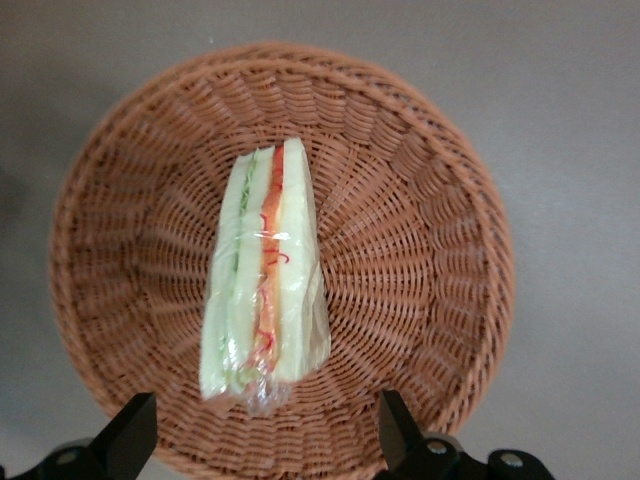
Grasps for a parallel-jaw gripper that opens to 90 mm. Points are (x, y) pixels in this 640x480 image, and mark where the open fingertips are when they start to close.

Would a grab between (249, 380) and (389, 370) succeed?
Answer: No

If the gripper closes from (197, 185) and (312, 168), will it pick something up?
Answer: No

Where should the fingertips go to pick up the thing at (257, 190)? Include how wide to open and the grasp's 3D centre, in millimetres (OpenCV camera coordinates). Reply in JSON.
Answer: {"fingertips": [[189, 320], [328, 297]], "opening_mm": 72, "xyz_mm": [-33, 32, 194]}

